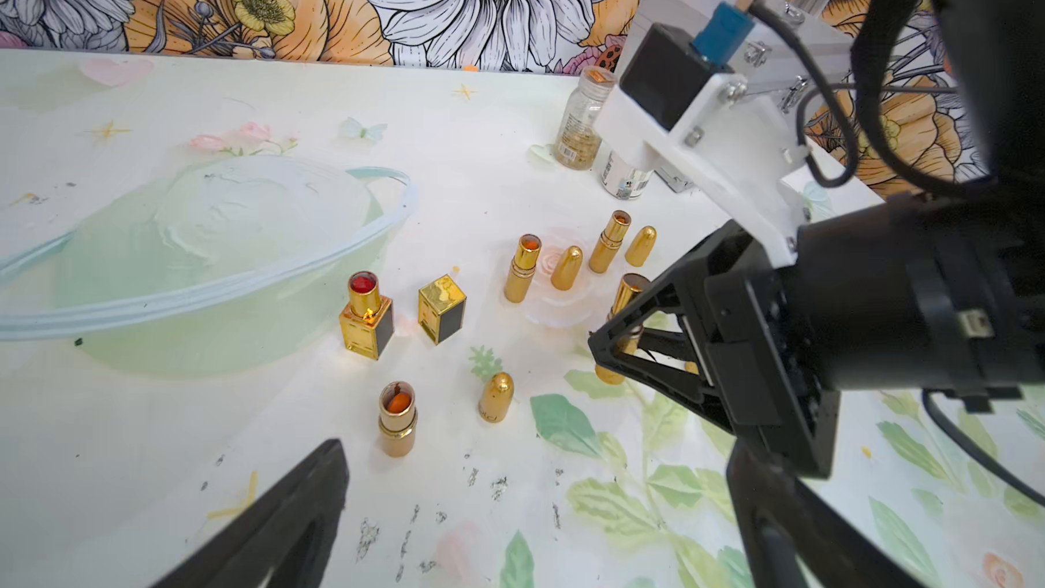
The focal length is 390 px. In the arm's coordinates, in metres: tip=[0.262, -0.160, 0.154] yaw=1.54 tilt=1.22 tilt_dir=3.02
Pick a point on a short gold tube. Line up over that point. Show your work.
Short gold tube: at (521, 271)
Where the gripper would land: (474, 548)
Gap right in the picture ≈ 0.014 m
Gap up in the picture ≈ 0.152 m
Picture right, in the arm's axes = (cos(yaw), sin(yaw)) = (cos(1.54), sin(1.54)) = (0.031, 1.000)
Picture up, in the arm's axes = (-sin(yaw), cos(yaw)) = (-1.000, 0.031)
Move = gap right × picture right + gap up × picture up = 0.014 × (0.031, 1.000) + 0.152 × (-1.000, 0.031) = (-0.152, 0.019) m
New position = tip + move = (0.262, -0.160) + (-0.152, 0.019) = (0.110, -0.141) m
Length of the move = √((-0.152)² + 0.019²) = 0.153 m
Already lined up (within 0.02 m)? 0.153 ≥ 0.02, so no
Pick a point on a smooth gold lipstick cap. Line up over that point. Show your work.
Smooth gold lipstick cap: at (563, 276)
Where the gripper would land: (474, 548)
Gap right in the picture ≈ 0.054 m
Gap up in the picture ≈ 0.173 m
Picture right, in the arm's axes = (cos(yaw), sin(yaw)) = (cos(1.54), sin(1.54)) = (0.031, 1.000)
Picture up, in the arm's axes = (-sin(yaw), cos(yaw)) = (-1.000, 0.031)
Move = gap right × picture right + gap up × picture up = 0.054 × (0.031, 1.000) + 0.173 × (-1.000, 0.031) = (-0.171, 0.059) m
New position = tip + move = (0.262, -0.160) + (-0.171, 0.059) = (0.091, -0.101) m
Length of the move = √((-0.171)² + 0.059²) = 0.181 m
Already lined up (within 0.02 m)? 0.181 ≥ 0.02, so no
